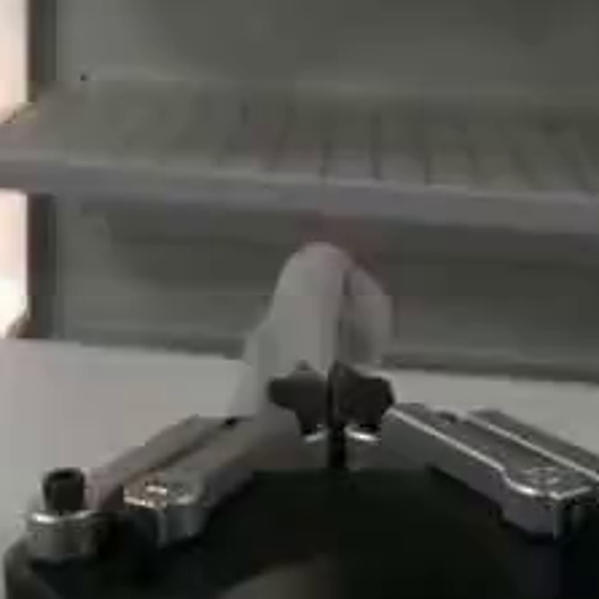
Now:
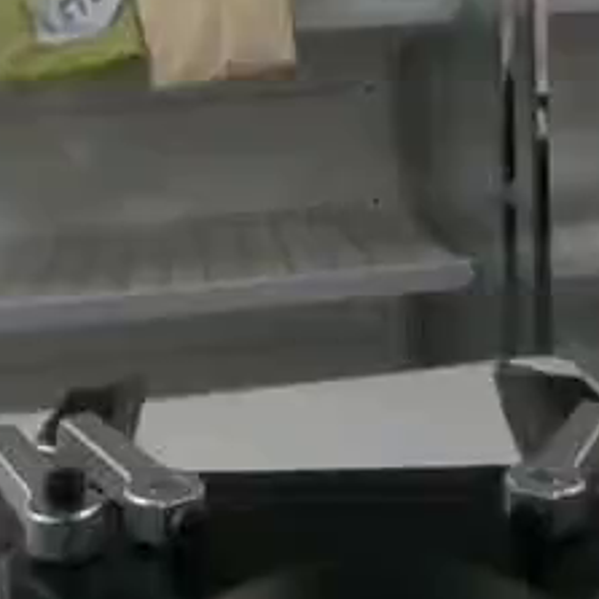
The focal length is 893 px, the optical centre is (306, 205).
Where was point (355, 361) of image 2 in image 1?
[571, 302]
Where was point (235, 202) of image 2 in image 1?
[459, 90]
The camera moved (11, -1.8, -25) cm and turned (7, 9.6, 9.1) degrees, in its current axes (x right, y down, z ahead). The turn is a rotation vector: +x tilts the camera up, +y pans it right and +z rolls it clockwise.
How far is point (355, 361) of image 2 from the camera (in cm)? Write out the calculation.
Same point in image 1: (571, 302)
Lens distortion: small
Without the rotation = (571, 302) rotated by (-7, -9.6, -9.1) degrees = (438, 378)
Disparity in x = 438 - 355 = 83 px
Pixels from centre = 438 - 306 = 132 px
Depth = (focal length * move right - pixels from centre * move ahead) / disparity = (893 * 11 - 132 * (-25)) / 83 = (9823 - (-3300)) / 83 = 13123 / 83 = 158.1 cm
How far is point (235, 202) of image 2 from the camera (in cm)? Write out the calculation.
Same point in image 1: (459, 90)
Lens distortion: small
Without the rotation = (459, 90) rotated by (-7, -9.6, -9.1) degrees = (297, 190)
Disparity in x = 297 - 235 = 62 px
Pixels from centre = 297 - 306 = -9 px
Depth = (focal length * move right - pixels from centre * move ahead) / disparity = (893 * 11 - (-9) * (-25)) / 62 = (9823 - 225) / 62 = 9598 / 62 = 154.8 cm
